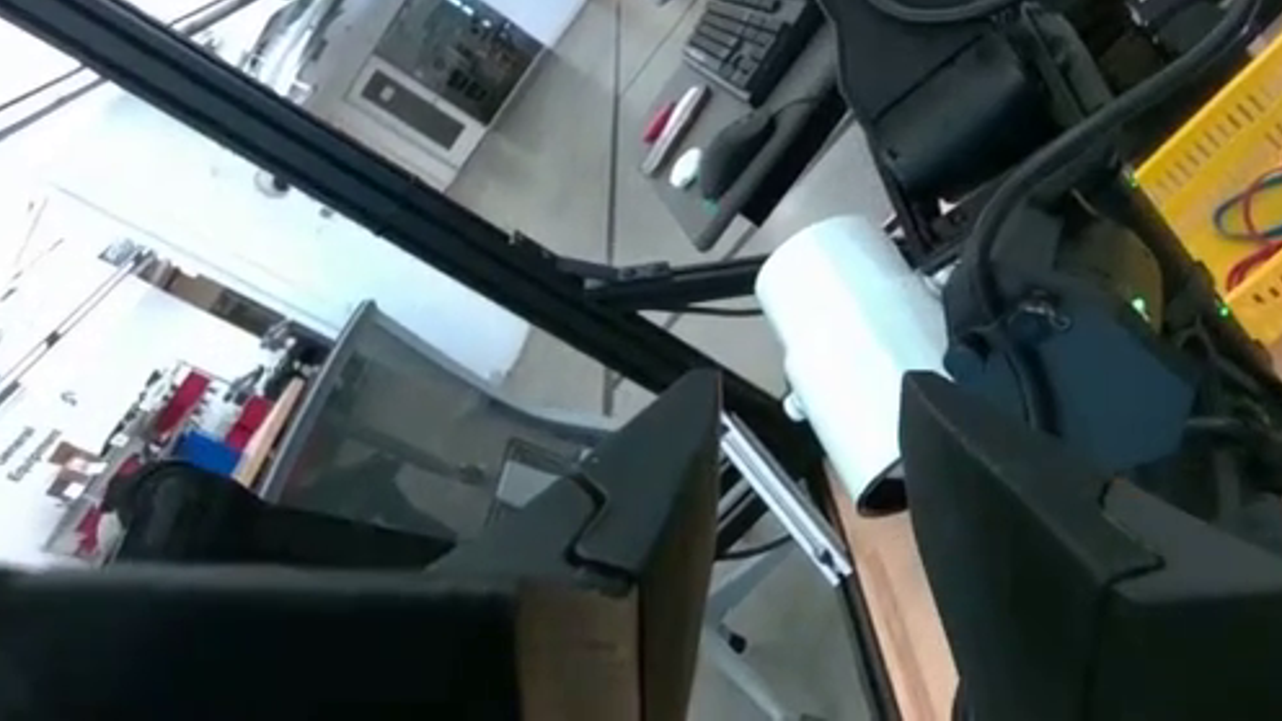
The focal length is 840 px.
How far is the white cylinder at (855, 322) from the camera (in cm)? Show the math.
Physical size ~ 17.2 cm
Edges: (828, 219), (903, 507)
Apparent size = sqrt((903 - 828)**2 + (507 - 219)**2) = 298 px
Depth = focal length * physical size / apparent size = 840 * 17.2 / 298 = 48.5 cm
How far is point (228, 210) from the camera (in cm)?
379.7
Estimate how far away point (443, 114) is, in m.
5.096
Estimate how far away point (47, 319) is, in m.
4.242
